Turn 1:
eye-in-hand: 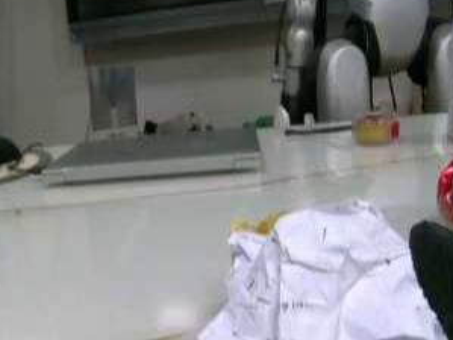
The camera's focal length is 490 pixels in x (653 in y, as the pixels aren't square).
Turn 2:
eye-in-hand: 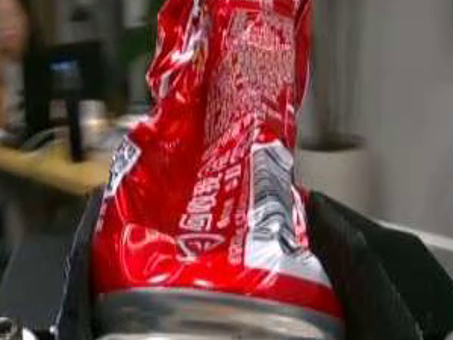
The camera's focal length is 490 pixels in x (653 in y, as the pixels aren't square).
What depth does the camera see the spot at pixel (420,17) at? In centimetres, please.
About 237 cm.
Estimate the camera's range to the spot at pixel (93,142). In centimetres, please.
About 149 cm.
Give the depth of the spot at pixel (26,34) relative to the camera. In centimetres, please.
About 209 cm.
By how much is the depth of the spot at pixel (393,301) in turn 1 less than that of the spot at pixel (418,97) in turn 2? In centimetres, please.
216 cm.
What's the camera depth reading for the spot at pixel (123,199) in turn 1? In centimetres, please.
About 60 cm.
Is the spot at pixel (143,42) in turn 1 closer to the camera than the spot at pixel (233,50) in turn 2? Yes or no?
No.
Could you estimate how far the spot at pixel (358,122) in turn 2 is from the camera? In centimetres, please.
About 263 cm.
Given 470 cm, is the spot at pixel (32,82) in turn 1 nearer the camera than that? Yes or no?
Yes.
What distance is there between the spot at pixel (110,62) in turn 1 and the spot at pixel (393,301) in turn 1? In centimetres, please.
About 233 cm.
